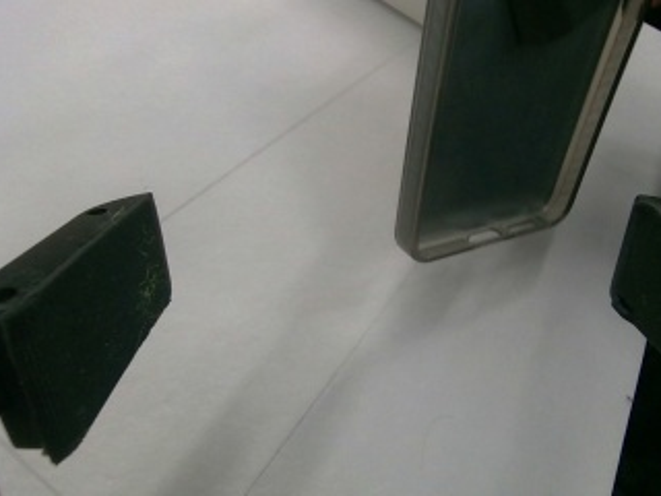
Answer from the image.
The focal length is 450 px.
Query: what is distance of the spot at pixel (176, 54) to the camera
a) 25 centimetres
b) 104 centimetres
c) 50 centimetres
d) 12 centimetres
Result: a) 25 centimetres
Query: What distance is the spot at pixel (579, 265) from the camera at?
a) 13 centimetres
b) 22 centimetres
c) 7 centimetres
Result: b) 22 centimetres
Query: Based on this photo, what's the distance between the spot at pixel (317, 269) and the spot at pixel (106, 275)?
a) 8 centimetres
b) 12 centimetres
Result: b) 12 centimetres
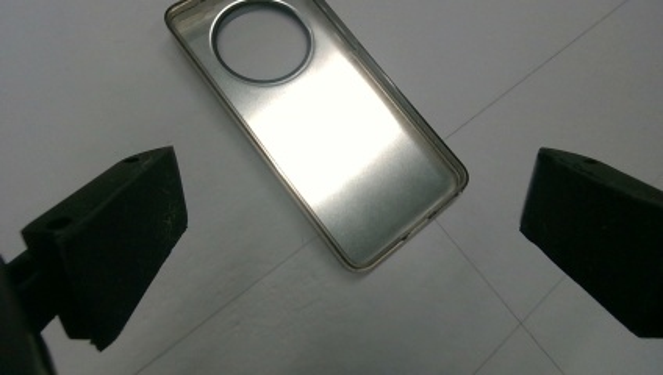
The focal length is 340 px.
Query: what is distance of the spot at pixel (502, 282) to the camera
a) 4 centimetres
b) 17 centimetres
c) 2 centimetres
d) 8 centimetres
Result: b) 17 centimetres
Query: What distance is the spot at pixel (376, 185) from the camera at?
a) 42 centimetres
b) 67 centimetres
c) 17 centimetres
d) 27 centimetres
Result: c) 17 centimetres
Query: Based on this photo, what's the distance between the spot at pixel (376, 185) and the spot at pixel (135, 33)?
a) 39 centimetres
b) 9 centimetres
c) 24 centimetres
d) 15 centimetres
Result: d) 15 centimetres
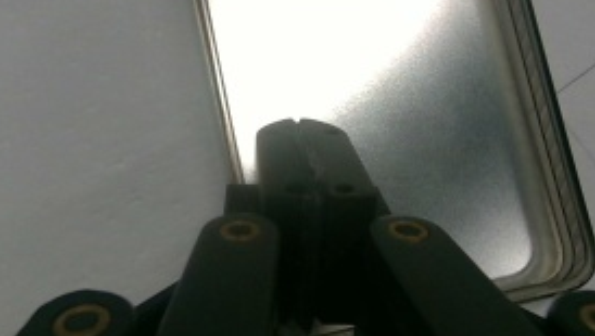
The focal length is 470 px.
Query: what is distance of the spot at pixel (114, 285) to the camera
a) 10 centimetres
b) 6 centimetres
Result: a) 10 centimetres
Query: What distance is the spot at pixel (428, 122) from the camera at?
a) 24 centimetres
b) 35 centimetres
c) 12 centimetres
d) 17 centimetres
Result: c) 12 centimetres
Query: Based on this photo, what's the distance between the spot at pixel (150, 144) and the spot at pixel (428, 122)?
a) 3 centimetres
b) 7 centimetres
Result: b) 7 centimetres
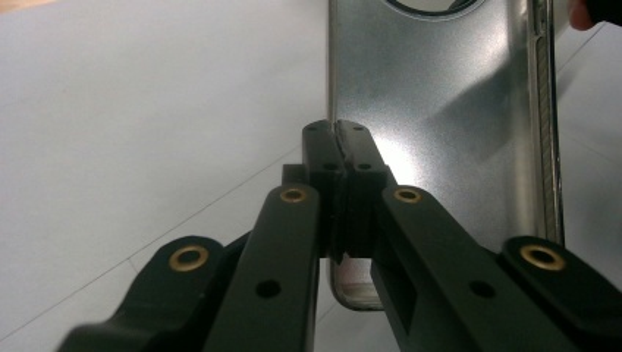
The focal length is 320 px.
Query: what is distance of the spot at pixel (380, 323) to the camera
a) 30 centimetres
b) 16 centimetres
c) 54 centimetres
d) 9 centimetres
Result: b) 16 centimetres
Query: What distance is the spot at pixel (443, 28) from the camera at?
a) 5 centimetres
b) 25 centimetres
c) 11 centimetres
Result: c) 11 centimetres
Query: Based on this photo, what's the distance between the spot at pixel (84, 276) and the spot at pixel (38, 72)?
a) 9 centimetres
b) 19 centimetres
Result: b) 19 centimetres
